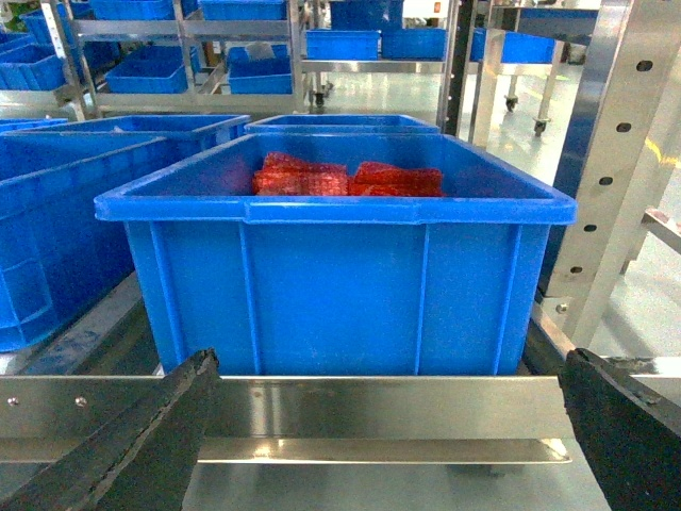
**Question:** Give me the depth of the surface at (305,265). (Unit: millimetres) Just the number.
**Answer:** 323

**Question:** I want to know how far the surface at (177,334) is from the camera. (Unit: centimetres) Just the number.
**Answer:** 35.0

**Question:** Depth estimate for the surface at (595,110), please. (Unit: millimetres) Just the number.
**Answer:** 368

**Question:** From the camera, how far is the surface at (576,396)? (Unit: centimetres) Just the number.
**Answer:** 9.5

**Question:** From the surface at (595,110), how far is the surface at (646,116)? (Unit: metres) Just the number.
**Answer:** 0.043

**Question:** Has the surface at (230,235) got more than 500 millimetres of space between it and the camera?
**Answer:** no

